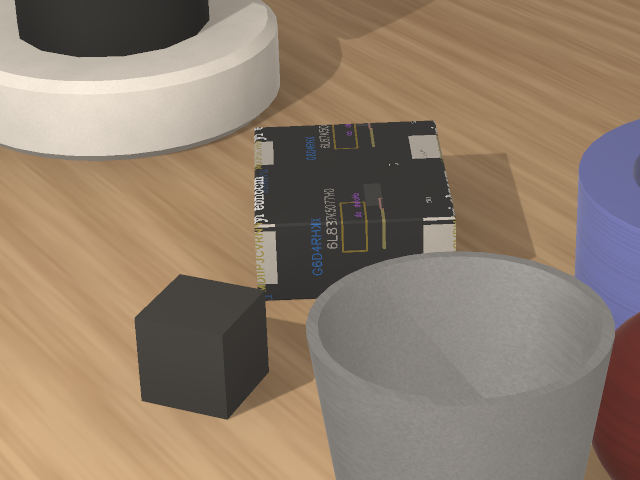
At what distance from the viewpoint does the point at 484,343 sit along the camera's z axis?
19.84 inches

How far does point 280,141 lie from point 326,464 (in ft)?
0.568

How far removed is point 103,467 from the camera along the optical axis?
0.559m

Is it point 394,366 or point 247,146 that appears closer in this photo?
point 394,366

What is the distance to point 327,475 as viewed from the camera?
1.809 ft

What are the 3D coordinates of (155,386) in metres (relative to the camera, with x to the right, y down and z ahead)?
(-0.052, 0.046, 0.586)

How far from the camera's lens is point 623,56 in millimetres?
838

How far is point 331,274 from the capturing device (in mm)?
642

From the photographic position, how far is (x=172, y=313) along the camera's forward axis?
579 mm

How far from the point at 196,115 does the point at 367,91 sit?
0.092 m

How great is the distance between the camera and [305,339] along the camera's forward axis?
2.042 feet

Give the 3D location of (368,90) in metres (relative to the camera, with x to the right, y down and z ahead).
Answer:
(0.021, -0.065, 0.812)

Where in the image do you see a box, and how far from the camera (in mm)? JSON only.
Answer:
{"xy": [345, 201], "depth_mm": 647}

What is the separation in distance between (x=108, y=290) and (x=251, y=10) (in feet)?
0.638

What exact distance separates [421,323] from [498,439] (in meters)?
0.070

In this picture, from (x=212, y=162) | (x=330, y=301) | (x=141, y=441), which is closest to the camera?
(x=330, y=301)

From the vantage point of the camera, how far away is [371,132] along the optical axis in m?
0.699

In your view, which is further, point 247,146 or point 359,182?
point 247,146
